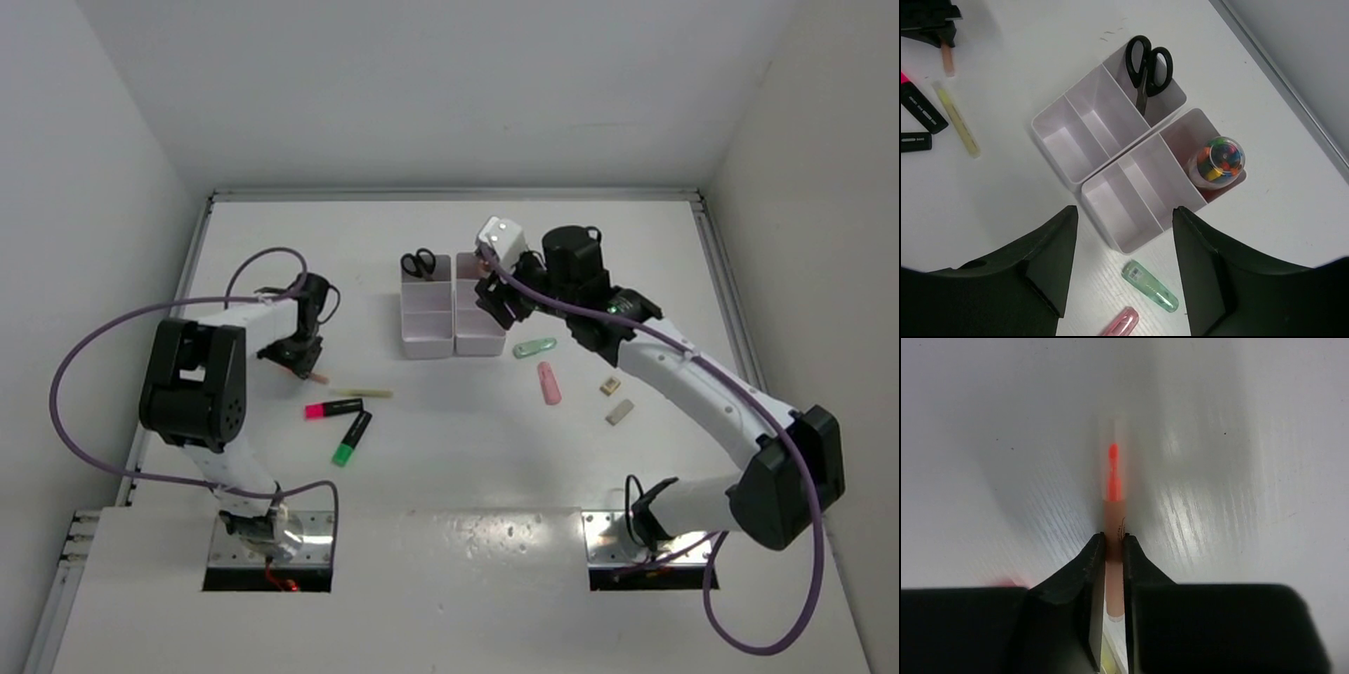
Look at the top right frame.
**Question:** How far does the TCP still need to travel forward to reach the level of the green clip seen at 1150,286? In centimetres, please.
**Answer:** 3.9 cm more.

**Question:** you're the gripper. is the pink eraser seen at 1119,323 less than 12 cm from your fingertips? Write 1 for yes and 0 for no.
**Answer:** 0

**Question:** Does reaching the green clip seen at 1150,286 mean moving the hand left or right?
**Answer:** It's right for the green clip seen at 1150,286.

